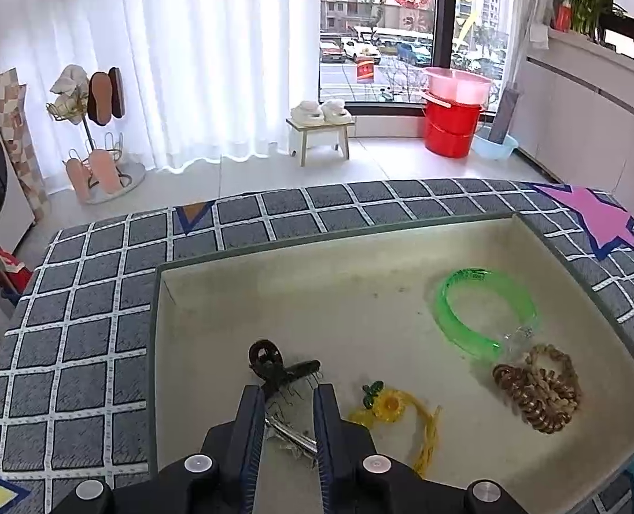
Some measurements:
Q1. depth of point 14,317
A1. About 21.1 cm.

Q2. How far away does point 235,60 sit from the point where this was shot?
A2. About 142.2 cm.

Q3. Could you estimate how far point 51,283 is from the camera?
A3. About 24.5 cm.

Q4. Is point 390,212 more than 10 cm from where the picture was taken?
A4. Yes.

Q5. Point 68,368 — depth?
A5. About 18.6 cm.

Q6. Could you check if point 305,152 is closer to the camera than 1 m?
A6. No.

